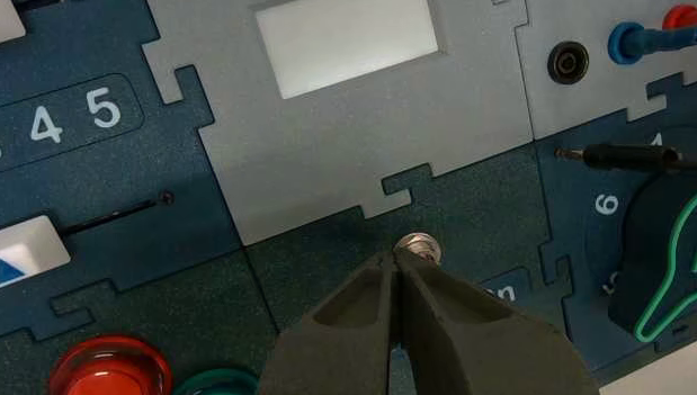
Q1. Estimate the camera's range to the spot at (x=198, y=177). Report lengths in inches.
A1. Approximately 5.4 inches

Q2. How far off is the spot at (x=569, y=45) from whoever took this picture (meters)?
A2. Approximately 0.151 meters

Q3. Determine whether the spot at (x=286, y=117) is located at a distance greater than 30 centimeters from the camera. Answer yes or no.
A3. No

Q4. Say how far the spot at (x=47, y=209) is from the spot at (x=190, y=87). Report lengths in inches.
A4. Approximately 2.0 inches

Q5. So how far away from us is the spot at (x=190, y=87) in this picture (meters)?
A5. Approximately 0.132 meters

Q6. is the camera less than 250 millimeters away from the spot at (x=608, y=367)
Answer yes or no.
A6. Yes

